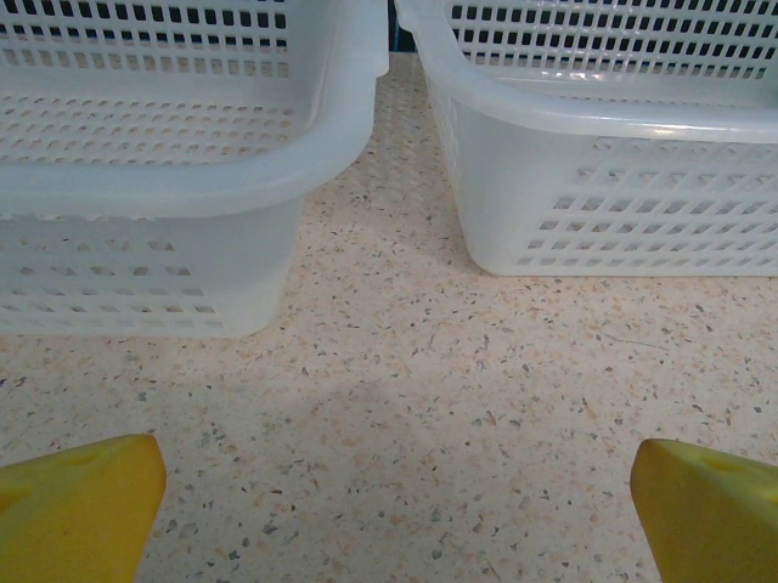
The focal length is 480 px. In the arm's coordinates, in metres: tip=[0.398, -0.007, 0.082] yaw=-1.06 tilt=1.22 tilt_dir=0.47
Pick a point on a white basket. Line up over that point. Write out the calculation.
White basket: pixel (172, 128)
Spot straight below the gripper: (373, 556)
Gap right in the image ~ -0.130 m
Gap up in the image ~ 0.223 m
Image right, in the arm's axes = (cos(yaw), sin(yaw)) = (cos(-1.06), sin(-1.06)) = (0.489, -0.872)
Image up, in the arm's axes = (-sin(yaw), cos(yaw)) = (0.872, 0.489)
Move = gap right * image right + gap up * image up = -0.130 * (0.489, -0.872) + 0.223 * (0.872, 0.489) = (0.131, 0.222) m
Goal = tip + move = (0.398, -0.007) + (0.131, 0.222) = (0.529, 0.215) m
Length of the move = sqrt(0.131**2 + 0.222**2) = 0.258 m
Lined up before the move (within 0.02 m)? 0.258 >= 0.02, so no
